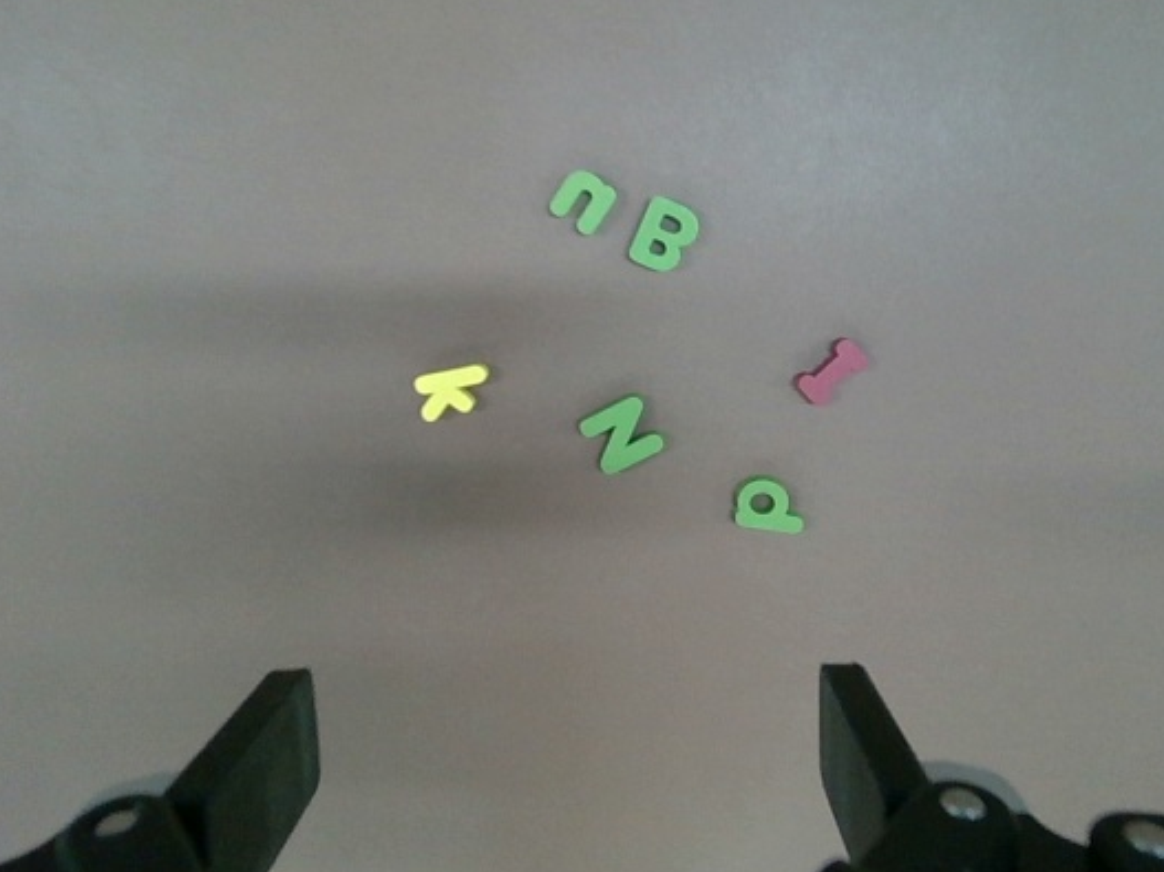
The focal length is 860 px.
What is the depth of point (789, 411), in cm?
40.2
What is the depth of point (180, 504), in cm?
41.9
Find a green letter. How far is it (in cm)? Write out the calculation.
Location: (628, 451)
Endpoints: (607, 408), (637, 462)
Apparent size = √((637 - 607)² + (462 - 408)²) = 62 px
Real size ≈ 2.9 cm
Distance from the camera = focal length × real size / apparent size = 860 × 2.9 / 62 = 40.2 cm
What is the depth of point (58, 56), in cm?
38.1
